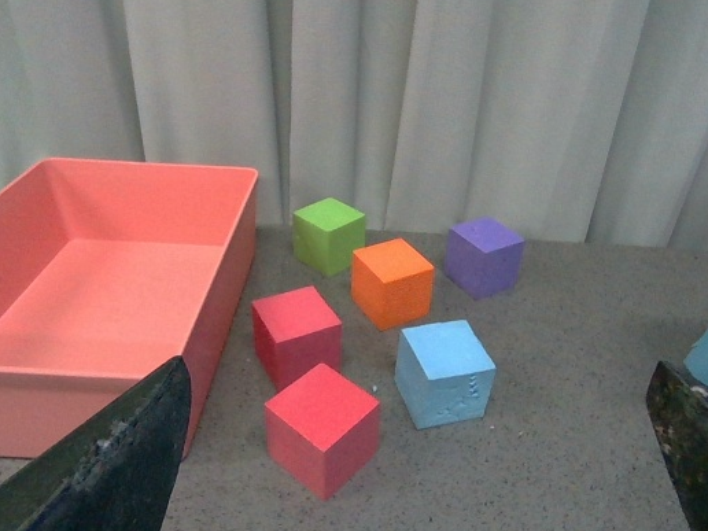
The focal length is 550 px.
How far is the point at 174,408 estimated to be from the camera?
0.302ft

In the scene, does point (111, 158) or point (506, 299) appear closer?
point (506, 299)

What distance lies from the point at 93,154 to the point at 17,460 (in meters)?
0.404

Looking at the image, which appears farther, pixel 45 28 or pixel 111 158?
pixel 111 158

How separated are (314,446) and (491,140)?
44.9 cm

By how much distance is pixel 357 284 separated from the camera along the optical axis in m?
0.570

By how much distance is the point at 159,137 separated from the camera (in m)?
0.672

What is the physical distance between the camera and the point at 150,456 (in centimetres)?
8.3

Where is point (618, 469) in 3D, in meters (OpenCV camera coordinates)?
(0.206, 0.160, 0.417)

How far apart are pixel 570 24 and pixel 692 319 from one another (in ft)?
1.132

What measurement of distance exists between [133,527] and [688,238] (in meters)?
0.816

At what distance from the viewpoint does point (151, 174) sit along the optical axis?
0.619 meters

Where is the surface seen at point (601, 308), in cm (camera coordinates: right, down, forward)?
(27.5, 4.7, 60.0)

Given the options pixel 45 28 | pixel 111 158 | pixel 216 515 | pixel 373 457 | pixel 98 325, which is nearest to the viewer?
pixel 216 515

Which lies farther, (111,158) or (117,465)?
(111,158)

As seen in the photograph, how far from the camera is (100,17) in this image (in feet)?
1.992

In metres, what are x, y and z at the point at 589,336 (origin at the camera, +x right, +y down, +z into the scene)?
(0.242, 0.073, 0.556)

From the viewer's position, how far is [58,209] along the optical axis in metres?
0.633

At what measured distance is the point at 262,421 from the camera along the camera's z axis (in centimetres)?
44.3

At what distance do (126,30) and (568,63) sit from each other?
0.486 metres

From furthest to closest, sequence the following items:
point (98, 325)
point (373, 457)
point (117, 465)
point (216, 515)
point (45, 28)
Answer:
point (45, 28), point (98, 325), point (373, 457), point (216, 515), point (117, 465)

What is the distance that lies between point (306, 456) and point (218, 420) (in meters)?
0.105

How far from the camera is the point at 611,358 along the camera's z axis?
528mm
